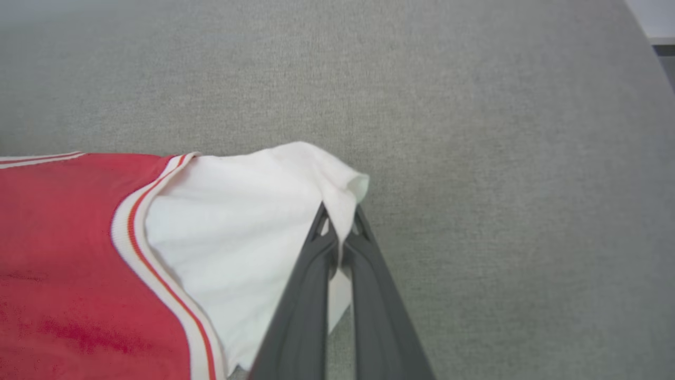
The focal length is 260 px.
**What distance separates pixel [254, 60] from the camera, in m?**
0.199 m

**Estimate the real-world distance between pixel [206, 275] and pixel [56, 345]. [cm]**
11.7 cm

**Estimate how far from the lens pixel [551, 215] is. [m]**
0.155 m

